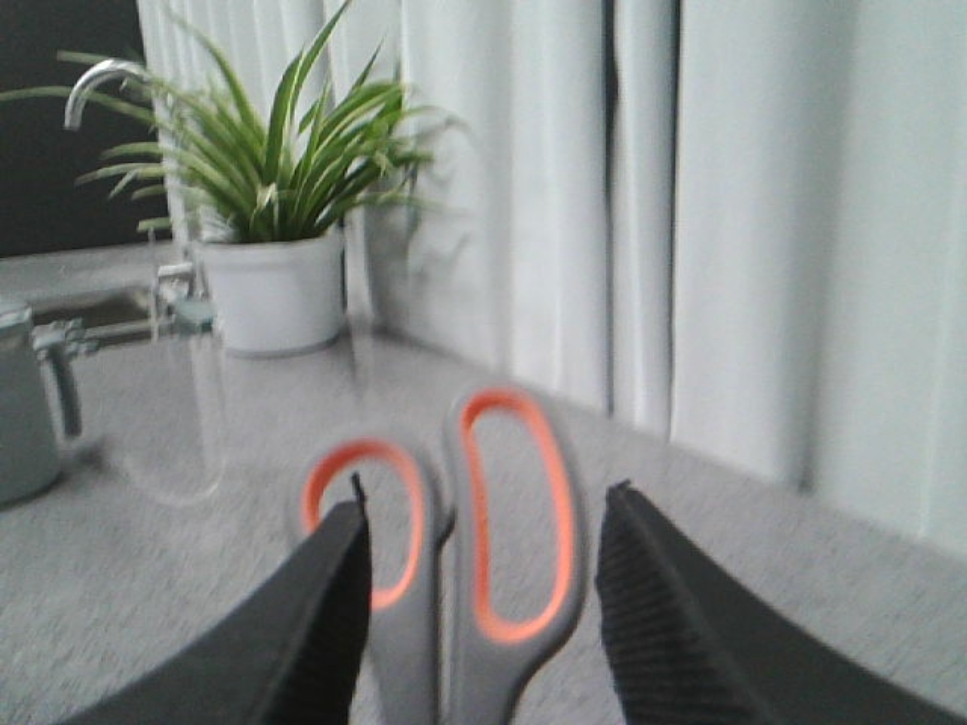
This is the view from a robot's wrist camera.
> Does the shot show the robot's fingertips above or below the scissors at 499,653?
Above.
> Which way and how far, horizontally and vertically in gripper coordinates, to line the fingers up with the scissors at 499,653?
Right by 0.1 inches, down by 1.2 inches.
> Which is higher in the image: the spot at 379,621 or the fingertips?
The fingertips.
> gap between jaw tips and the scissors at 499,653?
1.2 inches.
